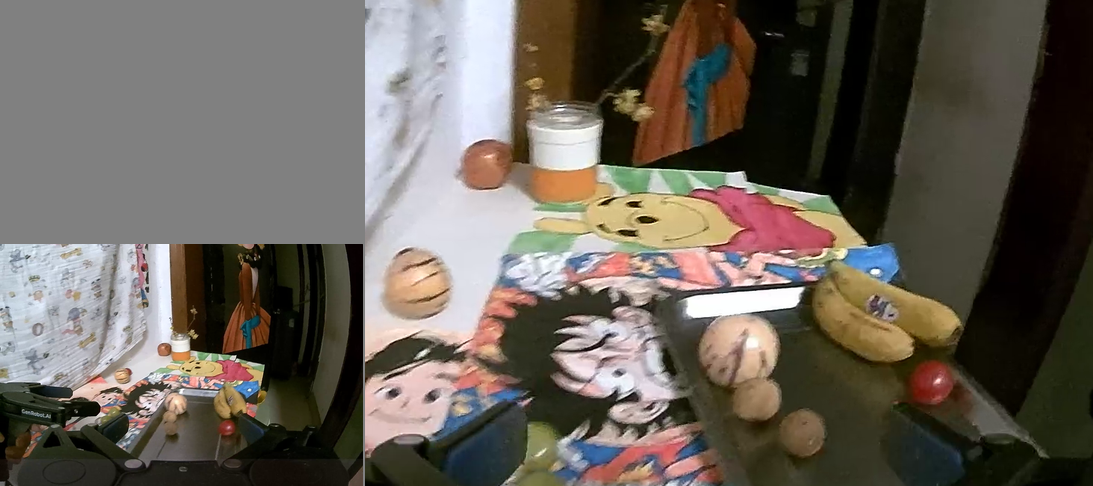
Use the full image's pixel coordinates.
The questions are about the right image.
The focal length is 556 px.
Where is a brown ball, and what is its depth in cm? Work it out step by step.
Pixel: (802, 432)
Opposite edges: (802, 409), (802, 459)
Size in the image = 459 - 409 = 50 px
Physical size ≈ 3.0 cm
Depth = focal length * physical size / size in the image = 556 * 3.0 / 50 = 33.4 cm
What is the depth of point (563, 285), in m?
0.478
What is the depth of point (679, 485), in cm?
29.0
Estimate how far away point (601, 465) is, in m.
0.297
